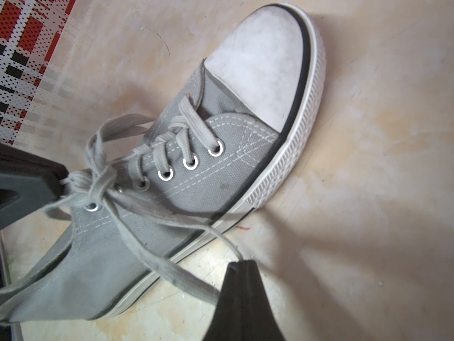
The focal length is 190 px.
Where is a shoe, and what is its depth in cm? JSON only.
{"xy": [152, 203], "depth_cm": 11.0}
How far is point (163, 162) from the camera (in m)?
0.105
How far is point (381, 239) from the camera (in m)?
0.093
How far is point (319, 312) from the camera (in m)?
0.099
